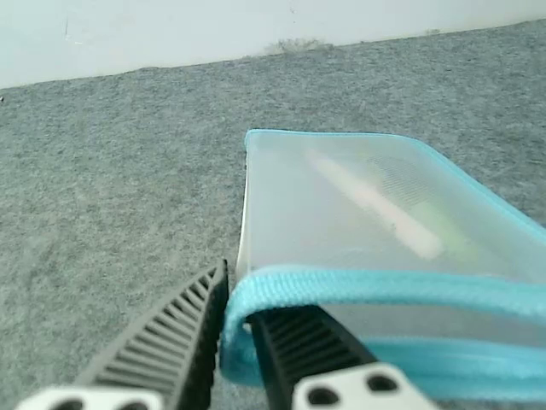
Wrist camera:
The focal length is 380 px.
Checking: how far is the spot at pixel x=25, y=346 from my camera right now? 202 millimeters
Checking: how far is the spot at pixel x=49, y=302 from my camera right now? 218 millimeters
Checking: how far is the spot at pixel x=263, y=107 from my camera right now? 324 millimeters
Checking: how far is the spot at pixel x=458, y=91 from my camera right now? 316 millimeters
